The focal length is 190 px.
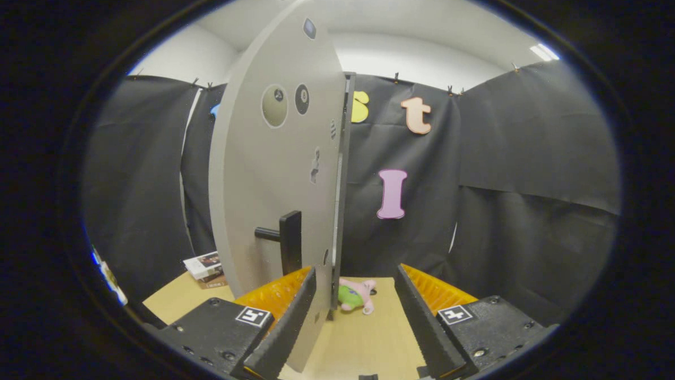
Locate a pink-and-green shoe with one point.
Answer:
(355, 296)

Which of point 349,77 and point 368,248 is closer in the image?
point 349,77

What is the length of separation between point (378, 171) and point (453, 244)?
772 mm

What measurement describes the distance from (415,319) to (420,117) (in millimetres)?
1219

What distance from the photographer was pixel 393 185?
3.425 ft

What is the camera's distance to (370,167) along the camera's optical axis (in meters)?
1.047

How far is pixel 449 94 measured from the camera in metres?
0.979

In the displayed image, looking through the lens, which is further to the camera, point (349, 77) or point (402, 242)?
point (402, 242)

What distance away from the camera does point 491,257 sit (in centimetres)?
70.1

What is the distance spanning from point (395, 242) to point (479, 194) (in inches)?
24.76

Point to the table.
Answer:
(372,342)

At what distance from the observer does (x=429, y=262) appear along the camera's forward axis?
1.069 meters

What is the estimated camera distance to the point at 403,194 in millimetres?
1048

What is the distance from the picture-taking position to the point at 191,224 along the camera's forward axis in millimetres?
1065

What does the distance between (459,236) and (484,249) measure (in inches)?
9.15

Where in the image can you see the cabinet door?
[276, 178]

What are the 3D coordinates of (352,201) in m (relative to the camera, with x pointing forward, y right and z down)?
(1.061, 0.086, 0.076)

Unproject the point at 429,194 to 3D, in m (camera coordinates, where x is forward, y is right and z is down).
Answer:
(1.040, 0.562, 0.027)

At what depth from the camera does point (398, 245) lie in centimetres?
107.0
